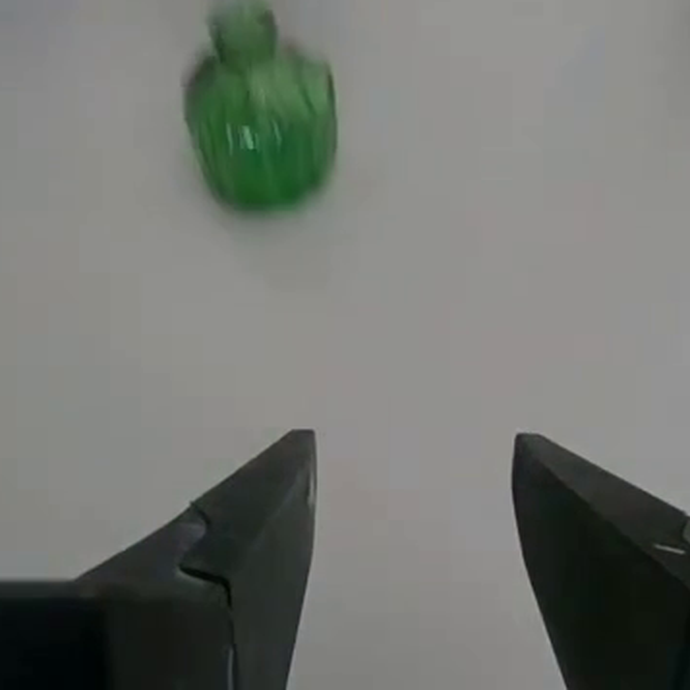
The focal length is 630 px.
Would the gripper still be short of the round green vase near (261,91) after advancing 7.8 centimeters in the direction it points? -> yep
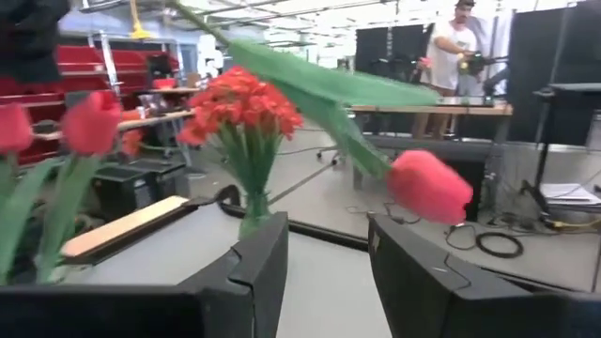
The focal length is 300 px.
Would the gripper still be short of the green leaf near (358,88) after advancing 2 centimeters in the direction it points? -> yep
